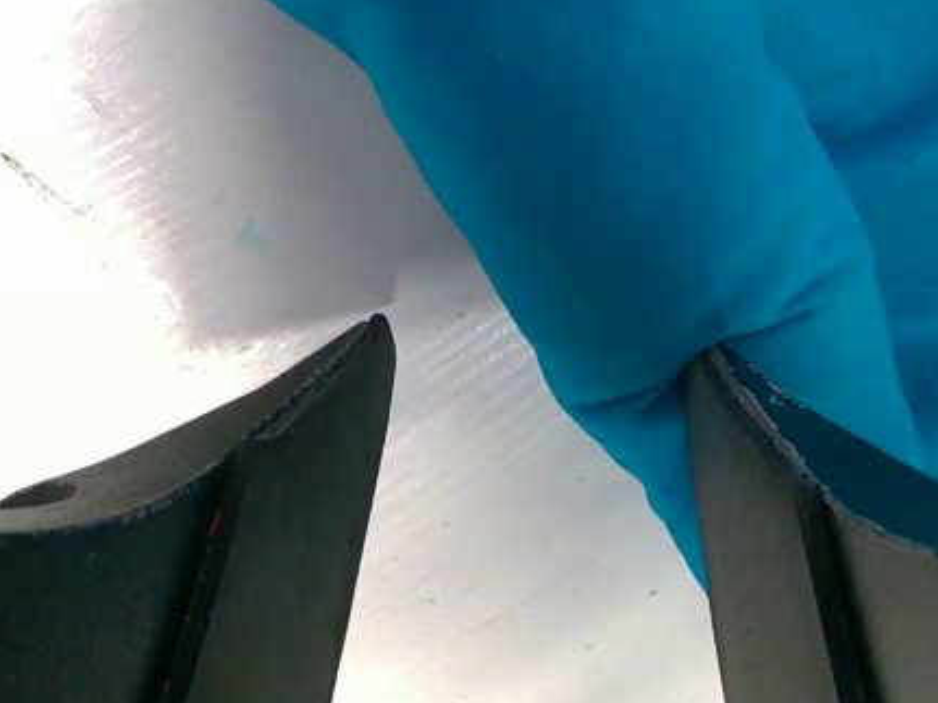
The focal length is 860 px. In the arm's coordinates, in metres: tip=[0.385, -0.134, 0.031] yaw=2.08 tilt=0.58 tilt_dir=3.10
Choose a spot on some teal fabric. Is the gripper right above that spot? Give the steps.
Teal fabric: pixel (830, 44)
Where the gripper would land: (535, 346)
Offset right in the image ≈ 0.064 m
Offset up in the image ≈ 0.048 m
Image right, in the arm's axes = (cos(yaw), sin(yaw)) = (cos(2.08), sin(2.08)) = (-0.487, 0.873)
Image up, in the arm's axes = (-sin(yaw), cos(yaw)) = (-0.873, -0.487)
Move = offset right * image right + offset up * image up = 0.064 * (-0.487, 0.873) + 0.048 * (-0.873, -0.487) = (-0.073, 0.032) m
New position = tip + move = (0.385, -0.134) + (-0.073, 0.032) = (0.312, -0.102) m
Length of the move = sqrt((-0.073)^2 + 0.032^2) = 0.080 m
Lined up (within 0.02 m)? 0.080 >= 0.02, so no
